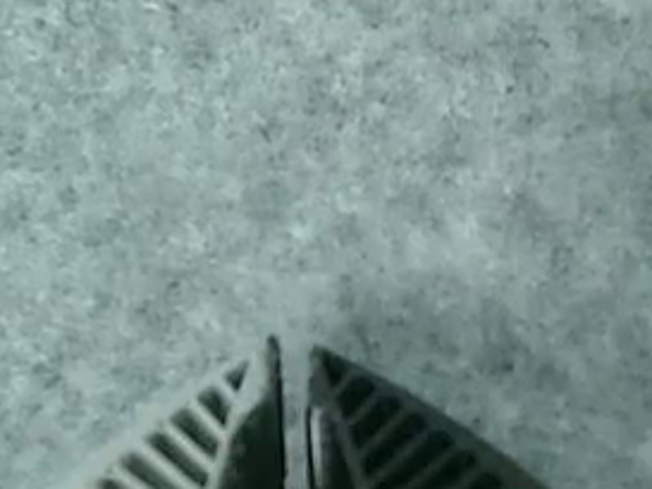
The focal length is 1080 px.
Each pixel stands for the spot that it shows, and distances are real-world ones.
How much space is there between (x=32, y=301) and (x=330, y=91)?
5.5 cm

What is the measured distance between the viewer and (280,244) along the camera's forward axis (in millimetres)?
167

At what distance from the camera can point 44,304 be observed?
16.6cm

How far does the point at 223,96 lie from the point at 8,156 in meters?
0.03

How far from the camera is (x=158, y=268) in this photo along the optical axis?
16.7 cm

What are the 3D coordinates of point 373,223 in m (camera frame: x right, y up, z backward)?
(0.007, 0.003, -0.166)

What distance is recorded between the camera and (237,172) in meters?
0.17

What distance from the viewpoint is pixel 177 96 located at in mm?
168

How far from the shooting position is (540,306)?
0.551ft

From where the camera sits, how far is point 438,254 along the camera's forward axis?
6.53 inches

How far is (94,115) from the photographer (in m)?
0.17

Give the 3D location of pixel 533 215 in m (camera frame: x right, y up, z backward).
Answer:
(0.033, 0.005, -0.169)

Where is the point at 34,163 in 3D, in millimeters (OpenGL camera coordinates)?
(-44, 12, -167)

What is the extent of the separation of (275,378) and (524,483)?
41 millimetres

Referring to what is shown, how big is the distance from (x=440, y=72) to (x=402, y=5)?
12 millimetres

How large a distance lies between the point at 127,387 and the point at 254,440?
0.05m

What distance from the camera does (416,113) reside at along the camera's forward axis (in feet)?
0.56
